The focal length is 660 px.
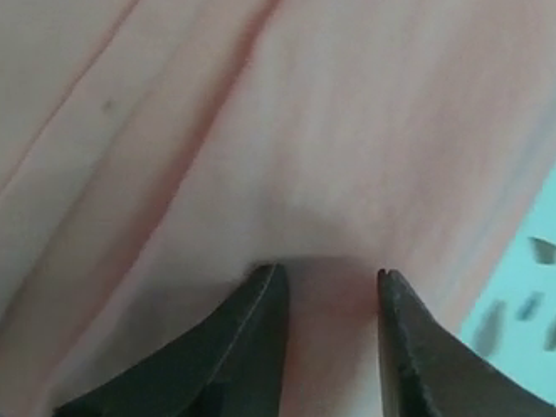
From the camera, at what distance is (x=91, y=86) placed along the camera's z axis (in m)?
0.124

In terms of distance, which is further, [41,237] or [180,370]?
[41,237]

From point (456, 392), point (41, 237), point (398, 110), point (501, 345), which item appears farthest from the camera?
point (501, 345)

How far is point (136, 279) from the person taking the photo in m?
0.140

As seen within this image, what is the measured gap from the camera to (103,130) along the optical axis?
0.128 m

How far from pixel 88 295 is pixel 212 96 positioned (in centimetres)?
4.6

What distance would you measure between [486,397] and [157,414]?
0.124ft

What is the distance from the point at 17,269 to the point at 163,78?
0.045 meters

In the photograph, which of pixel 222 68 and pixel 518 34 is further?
pixel 518 34

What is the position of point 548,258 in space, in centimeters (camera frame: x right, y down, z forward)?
(8.9, 1.7, 20.8)

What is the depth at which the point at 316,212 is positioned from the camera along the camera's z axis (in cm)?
15.2

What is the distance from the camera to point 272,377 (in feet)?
0.426

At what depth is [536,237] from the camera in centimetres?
20.1

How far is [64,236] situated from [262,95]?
47 mm

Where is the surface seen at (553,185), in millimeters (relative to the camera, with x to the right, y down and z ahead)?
(87, -7, 198)

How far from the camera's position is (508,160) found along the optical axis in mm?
176

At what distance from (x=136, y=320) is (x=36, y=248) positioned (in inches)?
1.02

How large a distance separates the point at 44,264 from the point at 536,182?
0.137 metres

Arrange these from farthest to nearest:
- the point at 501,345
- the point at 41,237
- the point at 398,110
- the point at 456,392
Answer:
the point at 501,345, the point at 398,110, the point at 41,237, the point at 456,392

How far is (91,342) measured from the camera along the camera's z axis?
138 mm

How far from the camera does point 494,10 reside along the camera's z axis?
15.8cm

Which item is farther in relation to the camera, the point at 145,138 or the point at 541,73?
the point at 541,73

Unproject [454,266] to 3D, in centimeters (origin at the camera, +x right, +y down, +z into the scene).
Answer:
(4.9, 1.6, 17.7)
